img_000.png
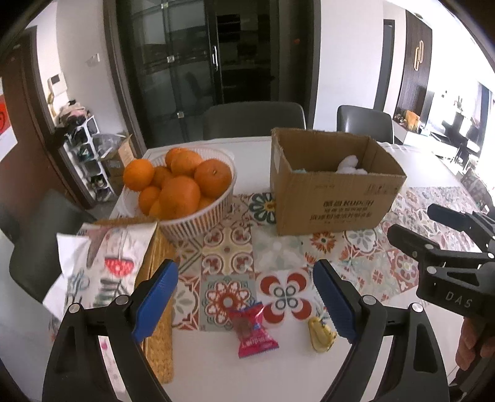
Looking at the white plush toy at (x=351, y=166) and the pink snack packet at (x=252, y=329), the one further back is the white plush toy.
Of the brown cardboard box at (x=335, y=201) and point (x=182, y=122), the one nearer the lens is the brown cardboard box at (x=335, y=201).
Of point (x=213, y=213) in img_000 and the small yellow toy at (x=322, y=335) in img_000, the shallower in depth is the small yellow toy at (x=322, y=335) in img_000.
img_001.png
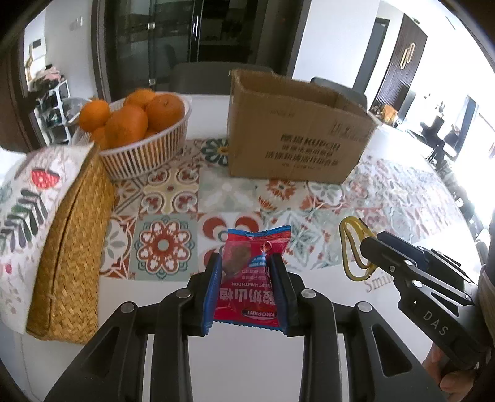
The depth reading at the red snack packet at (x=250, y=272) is 3.9 inches.
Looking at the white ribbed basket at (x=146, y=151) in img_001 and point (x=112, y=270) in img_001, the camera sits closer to point (x=112, y=270) in img_001.
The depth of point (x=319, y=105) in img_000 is 49.7 inches.
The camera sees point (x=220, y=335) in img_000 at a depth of 9.4 inches.
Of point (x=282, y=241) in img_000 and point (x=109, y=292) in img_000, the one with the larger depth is point (x=282, y=241) in img_000.
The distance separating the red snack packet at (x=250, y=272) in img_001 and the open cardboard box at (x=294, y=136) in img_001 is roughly 8.5 inches.
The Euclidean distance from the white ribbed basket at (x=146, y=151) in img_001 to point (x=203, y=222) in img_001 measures 5.7 inches.
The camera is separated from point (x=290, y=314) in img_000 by 10.1 inches.
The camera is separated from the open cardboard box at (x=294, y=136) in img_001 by 9.9 inches.
